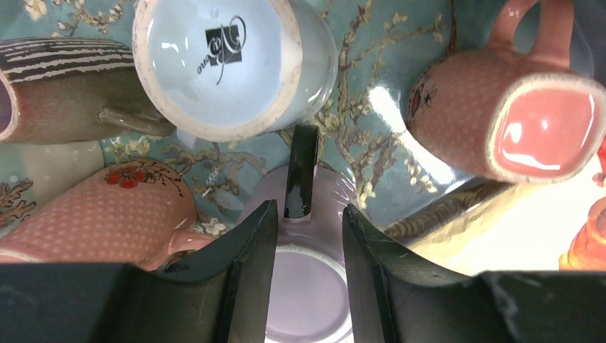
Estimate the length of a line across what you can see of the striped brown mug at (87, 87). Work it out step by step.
Actual size ≈ 6.1 cm
Edge pixels: (87, 38), (87, 140)
Apparent size = 140 − 38 = 102 px
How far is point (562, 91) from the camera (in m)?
0.113
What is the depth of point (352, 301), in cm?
11.1
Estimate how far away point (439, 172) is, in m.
0.217
